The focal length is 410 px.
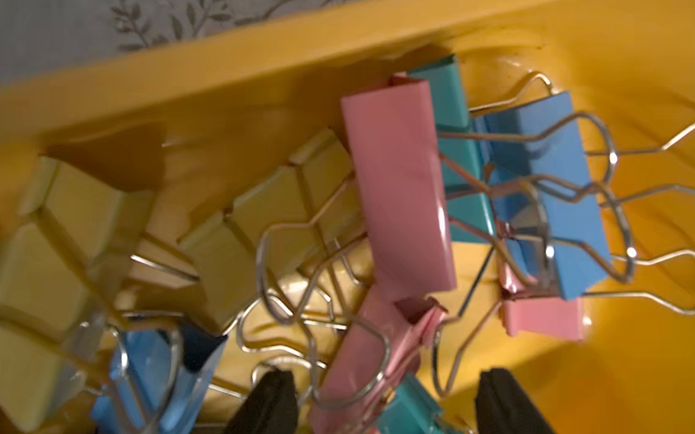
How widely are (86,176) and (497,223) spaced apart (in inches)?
4.10

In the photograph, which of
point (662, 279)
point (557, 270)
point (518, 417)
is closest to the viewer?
point (518, 417)

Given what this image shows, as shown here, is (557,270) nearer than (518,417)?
No

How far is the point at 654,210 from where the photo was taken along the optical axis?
0.117 metres

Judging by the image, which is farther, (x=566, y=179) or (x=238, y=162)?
(x=238, y=162)

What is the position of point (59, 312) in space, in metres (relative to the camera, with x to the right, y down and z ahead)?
(-0.065, 0.020, 0.103)

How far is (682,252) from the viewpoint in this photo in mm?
112

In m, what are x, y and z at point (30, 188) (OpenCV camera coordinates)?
(-0.071, -0.007, 0.099)

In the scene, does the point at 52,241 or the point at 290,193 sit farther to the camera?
the point at 290,193

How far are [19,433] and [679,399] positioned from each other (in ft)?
0.632

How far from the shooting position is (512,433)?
0.253ft

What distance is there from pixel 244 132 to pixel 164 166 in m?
0.022

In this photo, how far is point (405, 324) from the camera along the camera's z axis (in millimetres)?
127

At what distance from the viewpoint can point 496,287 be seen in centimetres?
14.8

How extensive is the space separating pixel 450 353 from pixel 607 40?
110mm

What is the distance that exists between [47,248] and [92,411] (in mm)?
46

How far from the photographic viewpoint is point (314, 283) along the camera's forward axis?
0.438ft

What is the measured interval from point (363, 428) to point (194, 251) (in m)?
0.073

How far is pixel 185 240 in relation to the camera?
0.118m

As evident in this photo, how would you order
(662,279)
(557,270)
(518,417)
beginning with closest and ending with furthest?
(518,417) → (557,270) → (662,279)

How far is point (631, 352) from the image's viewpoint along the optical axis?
0.145 meters

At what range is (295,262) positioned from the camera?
0.423 feet

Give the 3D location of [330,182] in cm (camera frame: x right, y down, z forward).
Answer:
(-0.5, -1.0, 12.2)
